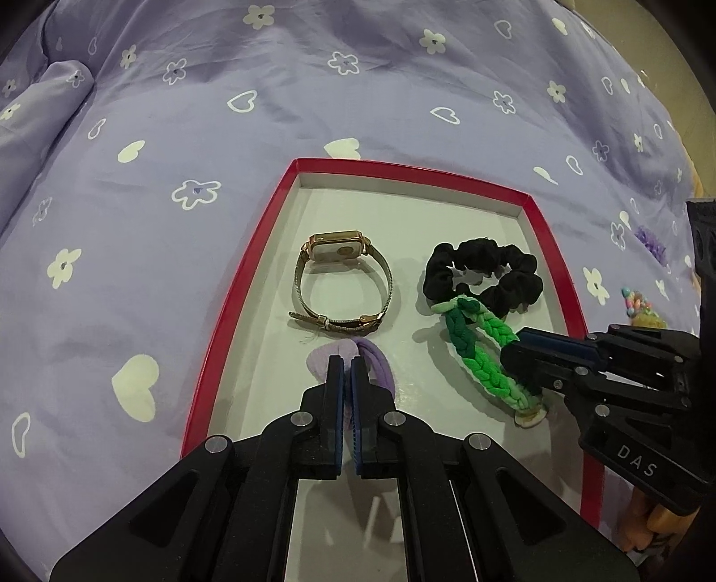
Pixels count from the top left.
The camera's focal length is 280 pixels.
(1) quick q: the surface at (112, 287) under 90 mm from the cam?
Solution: No
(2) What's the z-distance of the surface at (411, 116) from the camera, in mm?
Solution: Approx. 259 mm
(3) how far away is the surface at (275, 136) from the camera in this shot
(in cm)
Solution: Approx. 23.6 cm
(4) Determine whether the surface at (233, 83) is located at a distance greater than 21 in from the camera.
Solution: No
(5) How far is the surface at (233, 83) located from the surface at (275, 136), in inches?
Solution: Approx. 5.0 in
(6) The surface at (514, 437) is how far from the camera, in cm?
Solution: Approx. 11.8 cm
